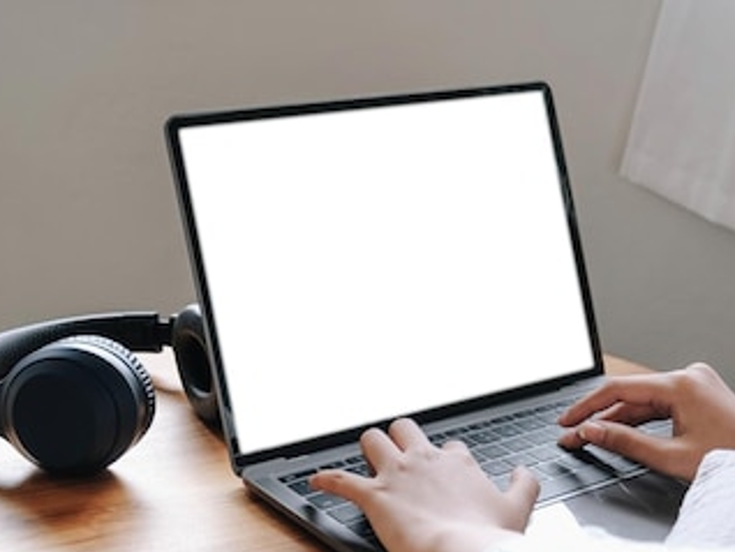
object width the laptop seen at (398, 301) (centimetres):
28
the headphone headband seen at (12, 345) / the headphone seen at (75, 384) distance (centimetres):
13
the laptop keyboard seen at (493, 460) actual length (centimetres):
24
the headphone headband seen at (12, 345) distance from viewpoint (centimetres):
133
